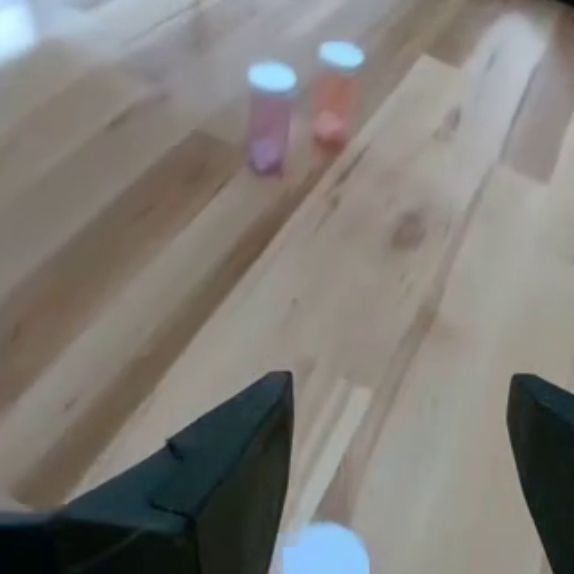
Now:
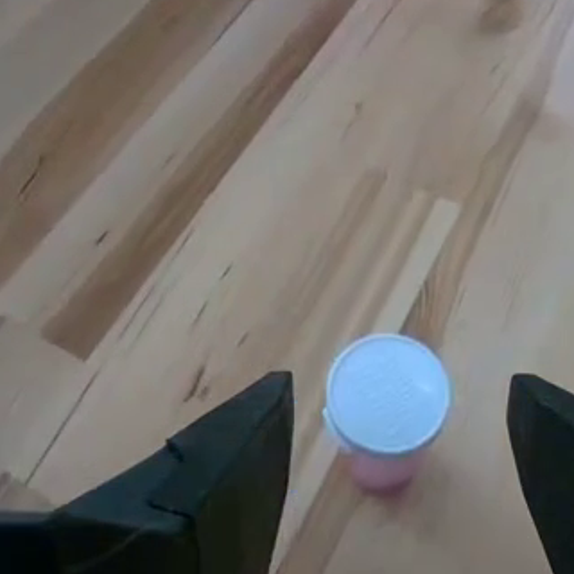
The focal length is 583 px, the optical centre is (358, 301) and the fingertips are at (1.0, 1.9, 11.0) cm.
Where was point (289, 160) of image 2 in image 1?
[236, 344]
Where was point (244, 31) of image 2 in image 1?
[204, 225]
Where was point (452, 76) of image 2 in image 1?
[370, 282]
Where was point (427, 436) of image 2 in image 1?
out of view
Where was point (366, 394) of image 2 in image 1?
[301, 569]
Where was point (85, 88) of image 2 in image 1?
[61, 264]
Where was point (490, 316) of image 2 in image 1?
[395, 485]
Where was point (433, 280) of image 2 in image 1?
[349, 458]
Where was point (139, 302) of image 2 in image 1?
[98, 469]
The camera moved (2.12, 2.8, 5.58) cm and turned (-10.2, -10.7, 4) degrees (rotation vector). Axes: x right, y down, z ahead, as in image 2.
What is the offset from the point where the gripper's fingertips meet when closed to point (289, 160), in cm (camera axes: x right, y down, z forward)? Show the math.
Match in image 1: (236, 344)
Lens distortion: small
Without the rotation = (236, 344) rotated by (10.2, 10.7, -4) degrees = (346, 244)
Disparity in y = 244 - 160 = 84 px
Pixels from centre = 244 - 301 = -57 px
Depth = (focal length * move down - pixels from centre * move ahead) / disparity = (583 * 2.8 - (-57) * 5.58) / 84 = (1632.4 - (-318.06)) / 84 = 1950.46 / 84 = 23.2 cm
Right of the camera = (x - centre x) * depth / focal length = (289 - 358) * 23.2 / 583 = -2.7 cm
Down from the camera = (y - centre y) * depth / focal length = (160 - 301) * 23.2 / 583 = -5.6 cm
From the fingertips = (right, down, depth) - fingertips = (-2.7, -5.6, 23.2) - (1.0, 1.9, 11.0) = (-3.7, -7.5, 12.2) cm
Between the fingers? no
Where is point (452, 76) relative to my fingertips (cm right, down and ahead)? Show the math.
Match in image 1: (370, 282)
Lens distortion: small
Without the rotation = (370, 282) rotated by (10.2, 10.7, -4) degrees = (477, 170)
Disparity in y = 170 - 76 = 94 px
Pixels from centre = 170 - 301 = -131 px
Depth = (focal length * move down - pixels from centre * move ahead) / disparity = (583 * 2.8 - (-131) * 5.58) / 94 = (1632.4 - (-730.98)) / 94 = 2363.38 / 94 = 25.1 cm
Right of the camera = (x - centre x) * depth / focal length = (452 - 358) * 25.1 / 583 = 4.0 cm
Down from the camera = (y - centre y) * depth / focal length = (76 - 301) * 25.1 / 583 = -9.7 cm
From the fingertips = (right, down, depth) - fingertips = (4.0, -9.7, 25.1) - (1.0, 1.9, 11.0) = (3.0, -11.6, 14.1) cm
Between the fingers? no
